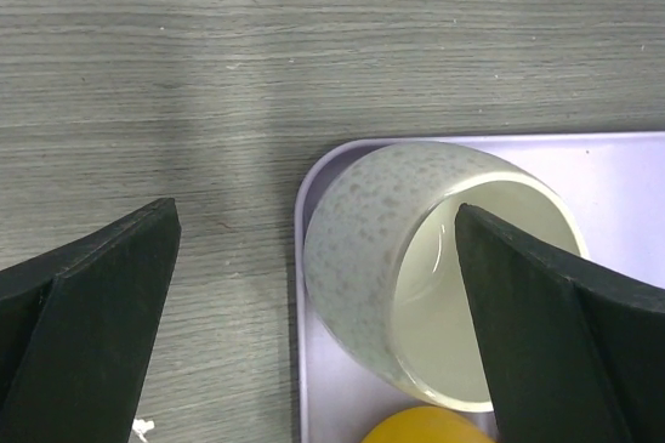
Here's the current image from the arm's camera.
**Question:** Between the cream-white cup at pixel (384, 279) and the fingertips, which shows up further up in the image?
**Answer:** The fingertips

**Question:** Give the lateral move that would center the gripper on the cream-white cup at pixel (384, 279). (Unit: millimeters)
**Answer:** Right by 20 millimeters

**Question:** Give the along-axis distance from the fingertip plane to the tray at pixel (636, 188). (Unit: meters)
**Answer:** Around 0.083 meters

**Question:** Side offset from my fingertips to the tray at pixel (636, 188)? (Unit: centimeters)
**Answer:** Right by 18.9 centimeters

